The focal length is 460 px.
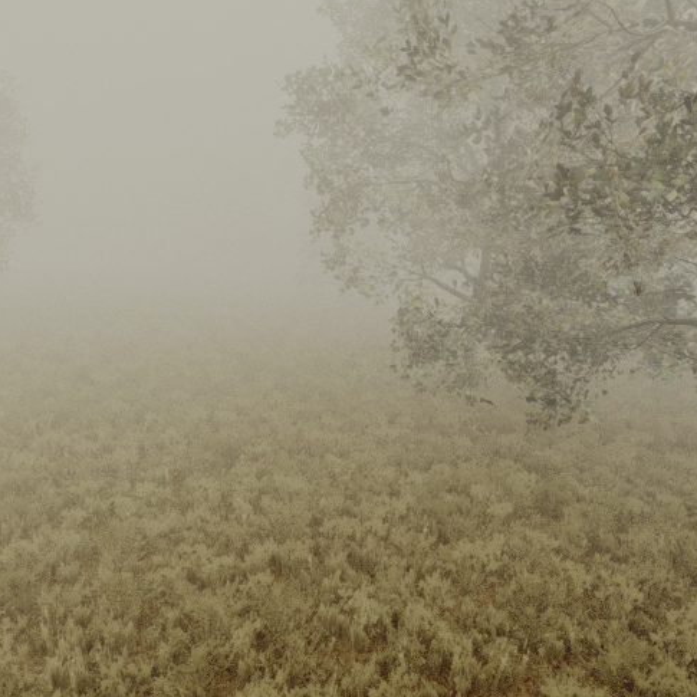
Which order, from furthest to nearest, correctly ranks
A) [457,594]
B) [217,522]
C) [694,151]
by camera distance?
[694,151] > [217,522] > [457,594]

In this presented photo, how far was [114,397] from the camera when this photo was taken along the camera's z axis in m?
12.5

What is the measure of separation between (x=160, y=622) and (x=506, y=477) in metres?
6.99

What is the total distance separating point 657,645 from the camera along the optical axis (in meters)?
5.56

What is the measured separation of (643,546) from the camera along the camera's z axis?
7682 millimetres

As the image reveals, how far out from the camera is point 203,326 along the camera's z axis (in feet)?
80.4

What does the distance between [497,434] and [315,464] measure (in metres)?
6.23

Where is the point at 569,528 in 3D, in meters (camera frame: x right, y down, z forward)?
(3.82, 3.09, 8.15)

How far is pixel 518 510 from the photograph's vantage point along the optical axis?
8.98 metres

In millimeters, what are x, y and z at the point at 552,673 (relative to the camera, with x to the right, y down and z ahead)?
(2383, 3792, 5582)

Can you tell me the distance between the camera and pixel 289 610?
18.9 feet

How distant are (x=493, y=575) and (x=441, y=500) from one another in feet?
4.83

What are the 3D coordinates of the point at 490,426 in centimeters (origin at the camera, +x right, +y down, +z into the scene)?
(391, 212, 1284)

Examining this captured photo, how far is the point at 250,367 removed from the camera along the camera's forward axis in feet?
57.6

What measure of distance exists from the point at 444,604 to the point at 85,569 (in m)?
5.06

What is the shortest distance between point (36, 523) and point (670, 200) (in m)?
10.3

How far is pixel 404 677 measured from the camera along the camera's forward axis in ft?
16.0

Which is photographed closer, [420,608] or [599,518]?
[420,608]

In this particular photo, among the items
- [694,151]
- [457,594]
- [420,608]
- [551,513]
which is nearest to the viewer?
[420,608]

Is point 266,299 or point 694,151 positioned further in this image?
point 266,299
